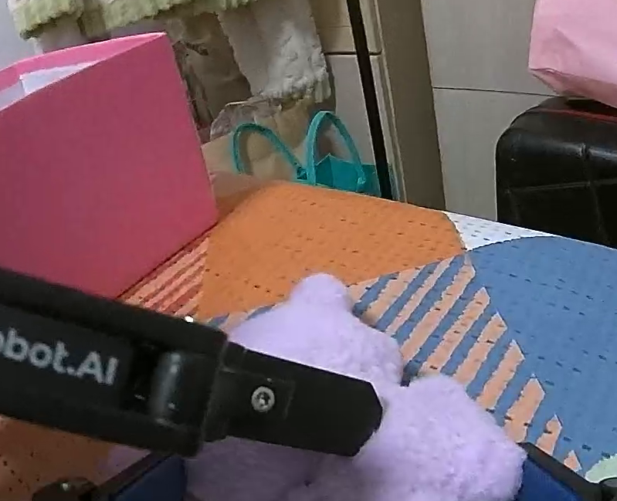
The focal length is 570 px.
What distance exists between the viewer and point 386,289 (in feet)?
0.78

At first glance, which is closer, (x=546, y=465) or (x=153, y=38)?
(x=546, y=465)

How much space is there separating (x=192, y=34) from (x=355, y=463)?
4.523ft

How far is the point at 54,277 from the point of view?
246 millimetres

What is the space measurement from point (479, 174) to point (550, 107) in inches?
10.67

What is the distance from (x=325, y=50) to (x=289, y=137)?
0.23 metres

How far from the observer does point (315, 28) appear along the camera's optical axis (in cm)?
119.1

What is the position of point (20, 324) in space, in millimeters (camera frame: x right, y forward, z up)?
(-38, 69, -9)

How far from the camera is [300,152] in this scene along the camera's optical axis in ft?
3.93

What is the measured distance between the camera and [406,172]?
1163mm

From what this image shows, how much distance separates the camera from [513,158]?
0.73 m

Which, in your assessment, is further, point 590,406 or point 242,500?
point 590,406

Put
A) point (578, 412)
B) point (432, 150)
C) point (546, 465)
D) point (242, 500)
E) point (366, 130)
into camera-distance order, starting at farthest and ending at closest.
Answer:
point (366, 130) > point (432, 150) > point (578, 412) > point (242, 500) > point (546, 465)

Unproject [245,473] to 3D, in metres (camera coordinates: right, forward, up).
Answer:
(-0.016, 0.134, -0.055)

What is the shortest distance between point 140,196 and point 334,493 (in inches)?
7.57

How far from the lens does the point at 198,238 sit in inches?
12.33

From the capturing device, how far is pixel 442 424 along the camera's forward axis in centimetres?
12.9

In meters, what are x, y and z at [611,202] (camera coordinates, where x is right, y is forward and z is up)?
(0.371, 0.642, 0.068)

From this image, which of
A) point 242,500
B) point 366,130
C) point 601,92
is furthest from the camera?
point 366,130

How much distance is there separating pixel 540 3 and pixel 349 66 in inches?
22.71

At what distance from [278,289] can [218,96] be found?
1284 millimetres

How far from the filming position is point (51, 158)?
0.23m
